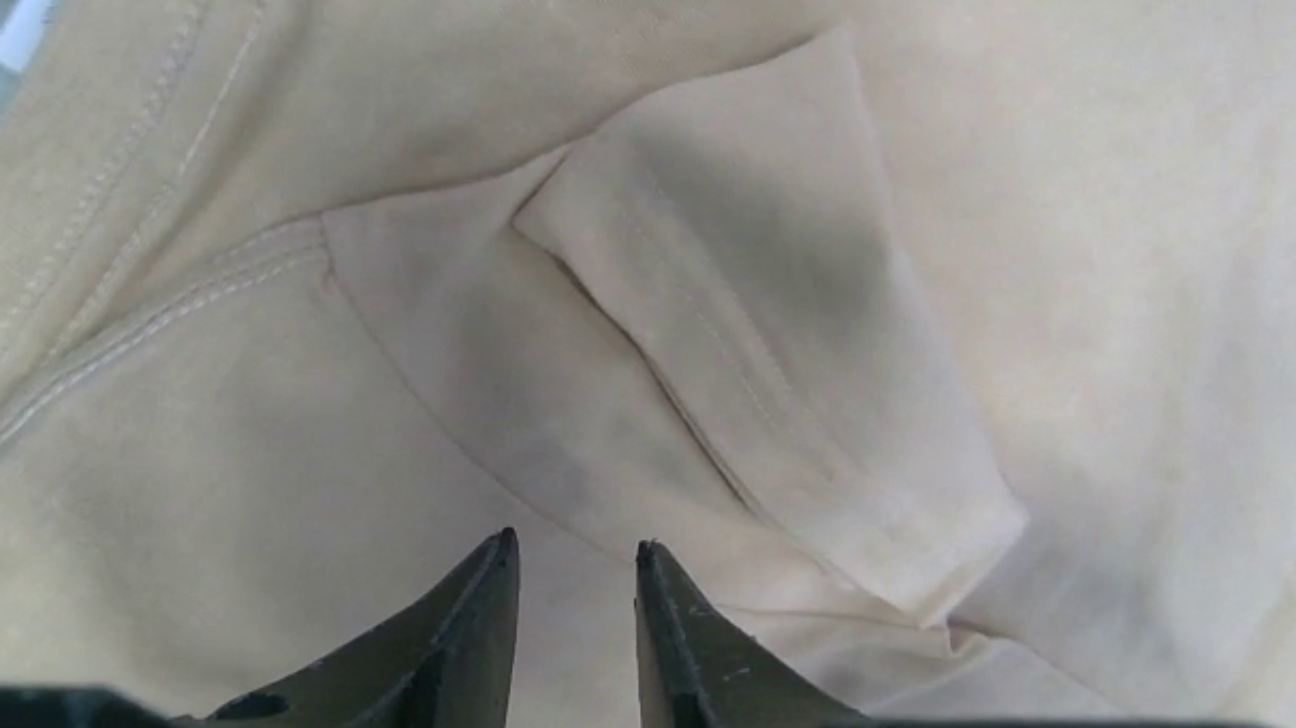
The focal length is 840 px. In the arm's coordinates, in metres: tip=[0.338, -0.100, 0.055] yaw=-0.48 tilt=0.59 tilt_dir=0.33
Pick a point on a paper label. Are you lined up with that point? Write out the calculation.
Paper label: at (18, 41)
Going straight down, the gripper lands at: (502, 457)
Error right in the picture ≈ -0.070 m
Error up in the picture ≈ 0.083 m
Picture right, in the arm's axes = (cos(yaw), sin(yaw)) = (cos(-0.48), sin(-0.48)) = (0.887, -0.462)
Picture up, in the arm's axes = (-sin(yaw), cos(yaw)) = (0.462, 0.887)
Move = error right × picture right + error up × picture up = -0.070 × (0.887, -0.462) + 0.083 × (0.462, 0.887) = (-0.024, 0.106) m
New position = tip + move = (0.338, -0.100) + (-0.024, 0.106) = (0.314, 0.006) m
Length of the move = √((-0.024)² + 0.106²) = 0.109 m
Lined up (within 0.02 m)? 0.109 ≥ 0.02, so no
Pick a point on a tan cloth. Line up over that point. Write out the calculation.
Tan cloth: at (701, 323)
Going straight down, the gripper lands at: (502, 457)
Error right in the picture ≈ 0.045 m
Error up in the picture ≈ 0.026 m
Picture right, in the arm's axes = (cos(yaw), sin(yaw)) = (cos(-0.48), sin(-0.48)) = (0.887, -0.462)
Picture up, in the arm's axes = (-sin(yaw), cos(yaw)) = (0.462, 0.887)
Move = error right × picture right + error up × picture up = 0.045 × (0.887, -0.462) + 0.026 × (0.462, 0.887) = (0.052, 0.002) m
New position = tip + move = (0.338, -0.100) + (0.052, 0.002) = (0.390, -0.098) m
Length of the move = √(0.052² + 0.002²) = 0.052 m
Lined up already (within 0.02 m)? 0.052 ≥ 0.02, so no
